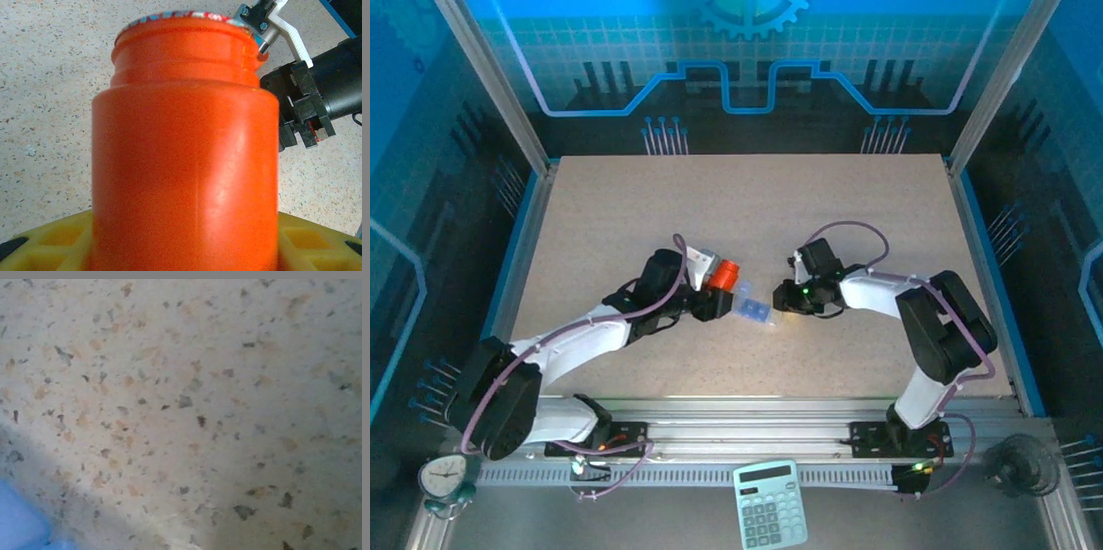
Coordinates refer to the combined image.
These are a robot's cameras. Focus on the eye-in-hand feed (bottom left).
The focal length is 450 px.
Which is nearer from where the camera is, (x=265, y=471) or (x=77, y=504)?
(x=265, y=471)

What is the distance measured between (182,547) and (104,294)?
62 mm

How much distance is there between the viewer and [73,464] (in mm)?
118

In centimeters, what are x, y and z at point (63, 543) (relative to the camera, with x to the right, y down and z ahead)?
(-3.1, 3.4, 11.8)

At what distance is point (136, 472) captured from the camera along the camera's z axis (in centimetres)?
10.8

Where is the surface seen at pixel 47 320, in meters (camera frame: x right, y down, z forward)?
(-0.034, -0.024, 0.118)

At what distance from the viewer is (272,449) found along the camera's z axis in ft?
0.294

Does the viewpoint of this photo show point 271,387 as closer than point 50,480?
Yes

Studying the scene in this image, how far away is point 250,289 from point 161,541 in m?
0.060

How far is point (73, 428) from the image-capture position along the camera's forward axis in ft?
0.383

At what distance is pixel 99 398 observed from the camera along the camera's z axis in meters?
0.111

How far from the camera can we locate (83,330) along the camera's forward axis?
0.367 ft

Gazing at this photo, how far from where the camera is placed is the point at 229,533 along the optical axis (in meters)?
0.096

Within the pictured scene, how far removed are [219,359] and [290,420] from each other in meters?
0.019

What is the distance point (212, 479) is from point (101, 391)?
1.39 inches

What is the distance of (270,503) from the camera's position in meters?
0.091

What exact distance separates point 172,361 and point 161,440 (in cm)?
1.8

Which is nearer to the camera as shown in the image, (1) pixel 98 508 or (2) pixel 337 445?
(2) pixel 337 445

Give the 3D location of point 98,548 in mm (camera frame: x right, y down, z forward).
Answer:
(-22, 35, 117)

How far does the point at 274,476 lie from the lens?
90 millimetres
